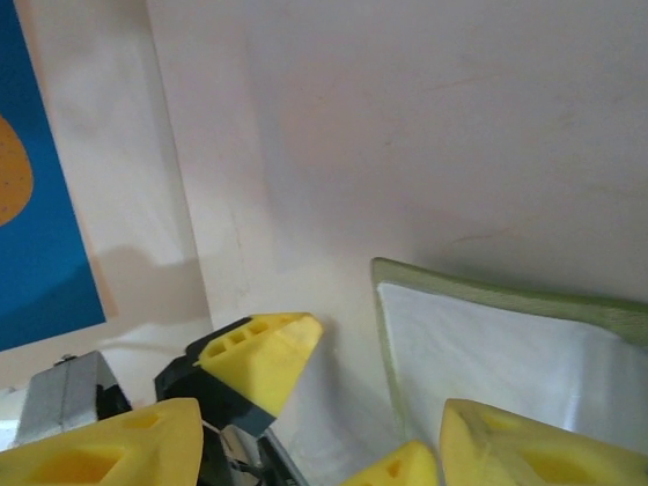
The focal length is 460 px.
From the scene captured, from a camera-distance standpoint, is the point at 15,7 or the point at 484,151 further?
the point at 15,7

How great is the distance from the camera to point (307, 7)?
0.196 metres

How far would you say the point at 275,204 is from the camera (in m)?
0.285

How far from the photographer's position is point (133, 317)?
600 mm

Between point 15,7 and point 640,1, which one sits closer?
point 640,1

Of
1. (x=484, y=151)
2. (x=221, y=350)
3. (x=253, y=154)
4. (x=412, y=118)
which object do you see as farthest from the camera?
(x=253, y=154)

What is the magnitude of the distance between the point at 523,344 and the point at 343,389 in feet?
0.478

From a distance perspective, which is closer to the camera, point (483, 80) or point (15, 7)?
point (483, 80)

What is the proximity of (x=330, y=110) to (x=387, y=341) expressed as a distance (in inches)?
4.12

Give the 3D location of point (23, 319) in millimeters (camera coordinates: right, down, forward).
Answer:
(-364, 93, 537)

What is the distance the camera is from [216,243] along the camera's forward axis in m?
0.467

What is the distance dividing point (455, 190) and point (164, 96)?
502 millimetres

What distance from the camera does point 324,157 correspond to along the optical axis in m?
0.214

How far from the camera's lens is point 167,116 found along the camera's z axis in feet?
1.873

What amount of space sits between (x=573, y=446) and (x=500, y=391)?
77 millimetres

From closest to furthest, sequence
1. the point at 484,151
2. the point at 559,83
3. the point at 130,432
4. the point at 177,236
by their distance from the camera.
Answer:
the point at 130,432 → the point at 559,83 → the point at 484,151 → the point at 177,236

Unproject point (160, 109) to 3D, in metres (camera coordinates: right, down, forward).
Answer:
(-0.204, -0.167, 0.566)

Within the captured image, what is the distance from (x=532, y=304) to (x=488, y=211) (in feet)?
0.095

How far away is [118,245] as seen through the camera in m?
0.574

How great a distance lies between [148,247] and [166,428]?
1.827 feet

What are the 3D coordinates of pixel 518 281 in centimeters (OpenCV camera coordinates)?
(5.5, 1.1, 12.8)

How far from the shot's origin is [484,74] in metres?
0.123

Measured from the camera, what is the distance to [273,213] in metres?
0.294
